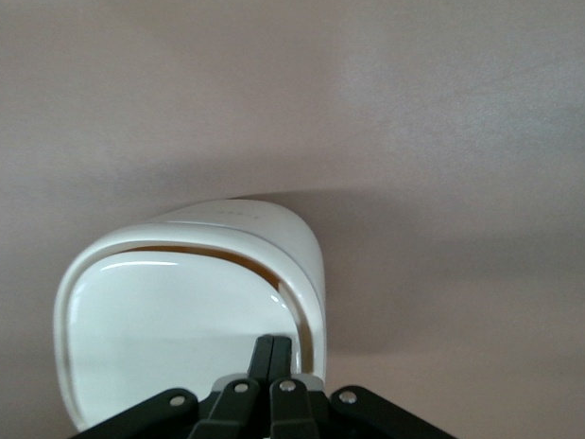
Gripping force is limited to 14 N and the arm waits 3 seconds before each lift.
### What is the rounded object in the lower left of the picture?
A white container

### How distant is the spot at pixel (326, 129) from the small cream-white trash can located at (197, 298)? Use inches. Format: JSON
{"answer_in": 6.7}

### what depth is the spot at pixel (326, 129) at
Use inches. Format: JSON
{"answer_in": 10.9}

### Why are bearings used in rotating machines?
Bearings support moving parts and reduce friction so they can turn smoothly.

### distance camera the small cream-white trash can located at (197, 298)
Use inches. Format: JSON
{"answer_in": 6.2}

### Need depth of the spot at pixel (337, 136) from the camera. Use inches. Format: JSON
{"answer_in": 10.9}

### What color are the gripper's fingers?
Black

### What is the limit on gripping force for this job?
The gripping force is limited to 14 N.

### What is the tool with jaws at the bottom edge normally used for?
Gripping and picking things up

